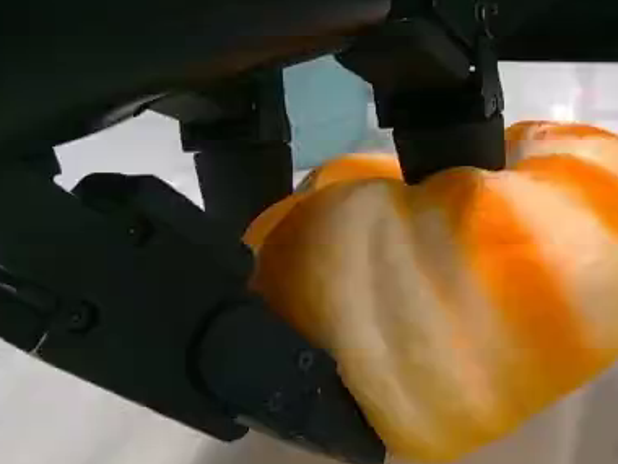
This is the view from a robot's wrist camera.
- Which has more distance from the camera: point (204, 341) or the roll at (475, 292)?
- The roll at (475, 292)
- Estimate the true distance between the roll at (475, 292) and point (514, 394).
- 2.1 cm
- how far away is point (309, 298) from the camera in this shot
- 11.6 cm
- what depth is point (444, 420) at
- 11.6 cm
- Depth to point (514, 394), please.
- 11.8 cm
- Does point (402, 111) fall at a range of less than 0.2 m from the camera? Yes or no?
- Yes
